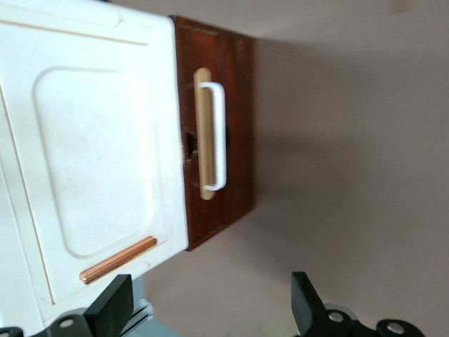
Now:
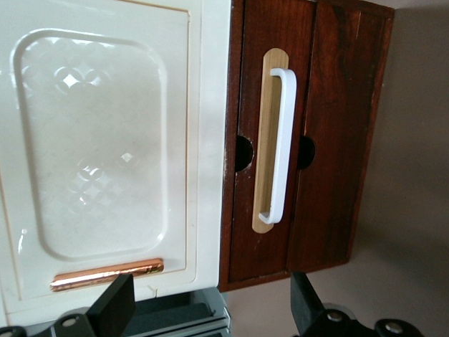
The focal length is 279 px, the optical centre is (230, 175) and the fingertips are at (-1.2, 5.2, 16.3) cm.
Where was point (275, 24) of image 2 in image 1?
[198, 51]
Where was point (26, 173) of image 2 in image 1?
[49, 190]
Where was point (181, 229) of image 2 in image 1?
[161, 209]
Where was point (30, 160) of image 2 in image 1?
[50, 177]
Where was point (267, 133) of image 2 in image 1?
[204, 127]
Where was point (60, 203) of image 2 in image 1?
[75, 210]
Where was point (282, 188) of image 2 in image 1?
[222, 164]
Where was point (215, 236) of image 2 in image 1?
[182, 209]
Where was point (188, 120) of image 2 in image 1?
[156, 125]
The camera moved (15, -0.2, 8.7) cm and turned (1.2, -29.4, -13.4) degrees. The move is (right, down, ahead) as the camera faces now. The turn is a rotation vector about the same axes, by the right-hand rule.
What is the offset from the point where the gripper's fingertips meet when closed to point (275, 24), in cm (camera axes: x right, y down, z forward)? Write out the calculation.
In image 1: (198, 51)
Lens distortion: small
Without the rotation = (198, 51) rotated by (-1.2, 29.4, 13.4) degrees = (379, 59)
Shift in x = 379 - 275 = 104 px
Pixels from centre = 379 - 230 = 149 px
Depth = (focal length * move right - pixels from centre * move ahead) / shift = (279 * 15 - 149 * 8.7) / 104 = (4185 - 1296.3) / 104 = 2888.7 / 104 = 27.8 cm
Right of the camera ≈ 4.5 cm
Down from the camera ≈ -15.3 cm
From the fingertips = (right, down, depth) - fingertips = (4.5, -15.3, 27.8) - (-1.2, 5.2, 16.3) = (5.7, -20.5, 11.5) cm
Is that point where the fingertips would close? no
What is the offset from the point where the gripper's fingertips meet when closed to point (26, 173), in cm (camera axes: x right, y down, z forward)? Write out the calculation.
In image 1: (49, 190)
Lens distortion: small
Without the rotation = (49, 190) rotated by (-1.2, 29.4, 13.4) degrees = (212, 173)
Shift in x = 212 - 26 = 186 px
Pixels from centre = 212 - 230 = -18 px
Depth = (focal length * move right - pixels from centre * move ahead) / shift = (279 * 15 - (-18) * 8.7) / 186 = (4185 - (-156.6)) / 186 = 4341.6 / 186 = 23.3 cm
Right of the camera ≈ -17.3 cm
Down from the camera ≈ -0.1 cm
From the fingertips = (right, down, depth) - fingertips = (-17.3, -0.1, 23.3) - (-1.2, 5.2, 16.3) = (-16.1, -5.3, 7.0) cm
Is that point where the fingertips would close? no
